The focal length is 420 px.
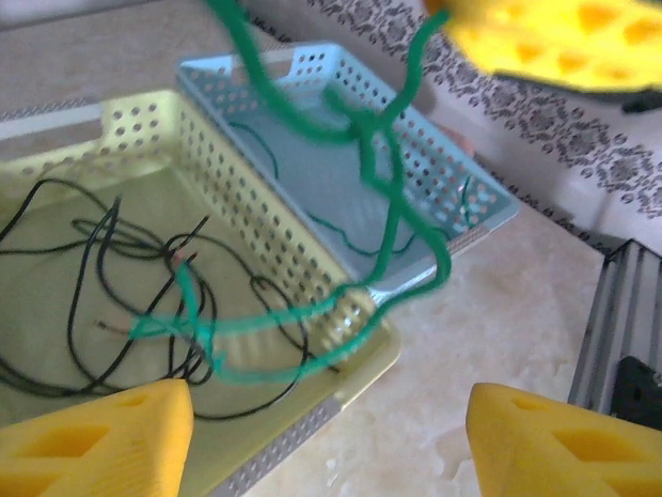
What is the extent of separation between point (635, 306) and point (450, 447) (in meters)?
0.324

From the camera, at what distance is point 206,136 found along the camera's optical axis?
0.344 m

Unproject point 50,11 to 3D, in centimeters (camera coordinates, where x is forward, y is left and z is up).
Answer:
(50.9, 34.5, 29.2)

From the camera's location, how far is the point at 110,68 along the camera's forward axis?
479 millimetres

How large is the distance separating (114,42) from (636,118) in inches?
25.14

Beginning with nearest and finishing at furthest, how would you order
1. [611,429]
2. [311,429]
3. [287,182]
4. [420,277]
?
[611,429], [311,429], [420,277], [287,182]

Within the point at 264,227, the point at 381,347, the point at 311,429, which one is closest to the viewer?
the point at 311,429

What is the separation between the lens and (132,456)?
6.8 centimetres

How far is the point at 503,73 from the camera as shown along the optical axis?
107mm

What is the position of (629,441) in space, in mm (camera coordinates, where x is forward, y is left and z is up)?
(67, -48, -31)

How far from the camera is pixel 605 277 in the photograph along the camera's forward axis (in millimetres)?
510

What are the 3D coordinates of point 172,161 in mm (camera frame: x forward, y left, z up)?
(403, 153, 84)

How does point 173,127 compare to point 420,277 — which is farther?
point 173,127

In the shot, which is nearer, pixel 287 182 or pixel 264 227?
pixel 264 227

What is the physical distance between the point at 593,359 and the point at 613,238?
248 mm

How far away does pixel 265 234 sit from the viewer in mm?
336

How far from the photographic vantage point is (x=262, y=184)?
318 mm

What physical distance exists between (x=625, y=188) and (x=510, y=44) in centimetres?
56.9

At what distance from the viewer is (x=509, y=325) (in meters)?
0.412

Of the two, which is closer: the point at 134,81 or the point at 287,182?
the point at 287,182

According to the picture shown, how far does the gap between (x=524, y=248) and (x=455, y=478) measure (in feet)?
0.938

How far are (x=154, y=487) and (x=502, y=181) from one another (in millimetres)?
644

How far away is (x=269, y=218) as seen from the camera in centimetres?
32.3
